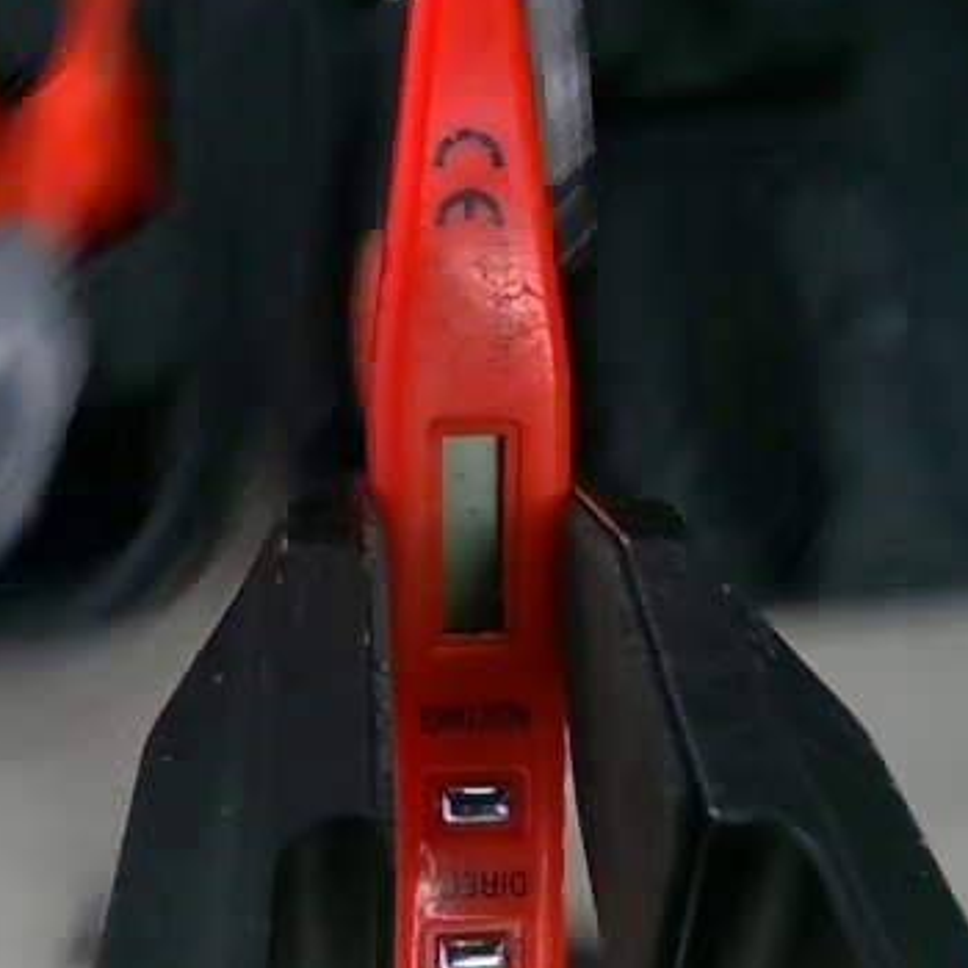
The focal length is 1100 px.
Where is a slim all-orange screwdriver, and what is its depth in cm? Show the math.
Location: (460, 421)
Endpoints: (366, 413), (571, 407)
Size in the image = sqrt((571 - 366)^2 + (413 - 407)^2) = 205 px
True size: about 1.7 cm
Depth = focal length * true size / size in the image = 1100 * 1.7 / 205 = 9.1 cm
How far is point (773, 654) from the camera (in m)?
0.07
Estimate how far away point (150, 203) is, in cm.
16.8
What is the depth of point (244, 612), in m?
0.07
